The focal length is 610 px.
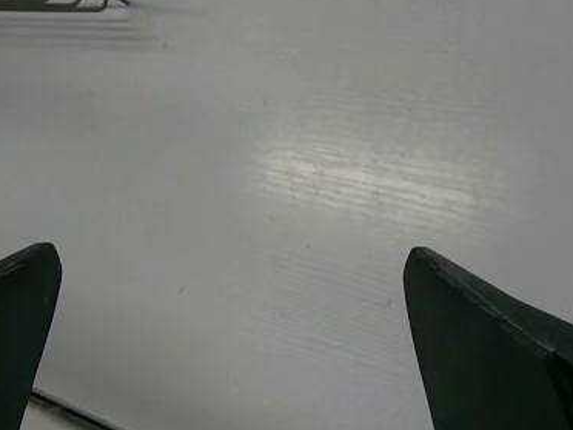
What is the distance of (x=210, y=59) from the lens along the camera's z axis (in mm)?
424

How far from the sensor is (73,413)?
0.457m

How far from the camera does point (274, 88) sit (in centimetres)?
39.9

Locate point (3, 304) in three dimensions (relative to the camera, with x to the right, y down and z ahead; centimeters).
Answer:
(-5.6, 1.8, 11.6)

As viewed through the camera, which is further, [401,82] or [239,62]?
[239,62]

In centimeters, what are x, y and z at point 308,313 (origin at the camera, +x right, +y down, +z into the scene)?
(1.3, 6.0, 38.0)

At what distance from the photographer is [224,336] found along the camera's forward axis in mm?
405

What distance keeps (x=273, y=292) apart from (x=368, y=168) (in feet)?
0.326

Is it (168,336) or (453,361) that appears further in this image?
(168,336)

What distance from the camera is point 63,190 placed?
1.568 feet

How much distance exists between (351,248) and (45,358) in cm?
27.0

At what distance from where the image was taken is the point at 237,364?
39.9 centimetres

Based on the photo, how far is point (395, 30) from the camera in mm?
365

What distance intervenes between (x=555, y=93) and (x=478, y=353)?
0.263 metres

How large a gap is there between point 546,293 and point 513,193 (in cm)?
5.4

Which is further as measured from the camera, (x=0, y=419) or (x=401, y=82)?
(x=401, y=82)

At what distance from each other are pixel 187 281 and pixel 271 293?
6.6cm

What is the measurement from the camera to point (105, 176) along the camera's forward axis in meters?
0.459

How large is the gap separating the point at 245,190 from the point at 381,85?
11.1 centimetres

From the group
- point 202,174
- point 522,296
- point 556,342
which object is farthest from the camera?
point 202,174

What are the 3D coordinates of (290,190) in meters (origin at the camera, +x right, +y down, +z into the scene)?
(0.002, -0.016, 0.390)

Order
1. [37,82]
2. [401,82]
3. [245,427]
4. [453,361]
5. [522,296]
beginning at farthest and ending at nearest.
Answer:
[37,82] > [245,427] > [401,82] > [522,296] > [453,361]

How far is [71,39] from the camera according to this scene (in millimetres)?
486
